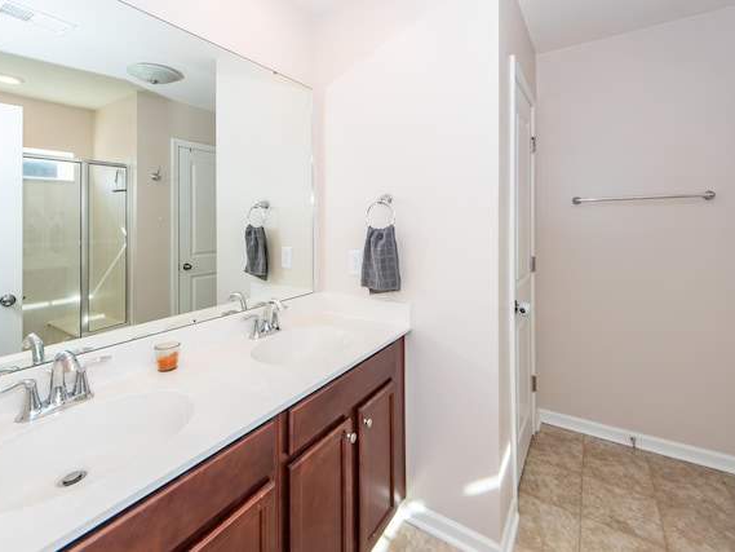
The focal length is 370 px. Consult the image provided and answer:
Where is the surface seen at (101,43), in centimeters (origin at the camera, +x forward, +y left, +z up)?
(114, 81, 71)

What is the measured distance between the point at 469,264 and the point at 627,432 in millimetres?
1633

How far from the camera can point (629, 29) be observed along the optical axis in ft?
6.34

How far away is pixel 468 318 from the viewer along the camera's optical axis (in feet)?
4.75

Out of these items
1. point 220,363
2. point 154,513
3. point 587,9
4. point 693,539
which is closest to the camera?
point 154,513

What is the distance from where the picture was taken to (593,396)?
7.29 feet

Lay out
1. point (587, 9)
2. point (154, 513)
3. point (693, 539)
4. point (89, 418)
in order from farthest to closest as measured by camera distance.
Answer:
point (587, 9), point (693, 539), point (89, 418), point (154, 513)

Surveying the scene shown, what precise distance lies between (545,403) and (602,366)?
0.43m

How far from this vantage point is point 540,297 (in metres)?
2.34

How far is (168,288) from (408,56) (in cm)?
131

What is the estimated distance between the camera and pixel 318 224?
187 cm

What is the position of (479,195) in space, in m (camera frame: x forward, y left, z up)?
(1.39, -0.42, 0.30)

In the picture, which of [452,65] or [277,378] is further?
[452,65]

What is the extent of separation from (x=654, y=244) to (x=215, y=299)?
225cm

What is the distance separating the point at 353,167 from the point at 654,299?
1.79 metres

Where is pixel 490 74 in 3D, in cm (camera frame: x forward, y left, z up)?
(134, -45, 73)

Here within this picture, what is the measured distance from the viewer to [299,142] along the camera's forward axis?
181 centimetres

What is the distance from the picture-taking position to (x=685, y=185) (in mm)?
1898

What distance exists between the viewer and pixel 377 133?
64.0 inches

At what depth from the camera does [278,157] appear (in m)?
1.76

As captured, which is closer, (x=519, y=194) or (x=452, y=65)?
(x=452, y=65)

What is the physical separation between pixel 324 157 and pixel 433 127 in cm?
59

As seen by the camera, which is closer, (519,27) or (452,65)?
(452,65)
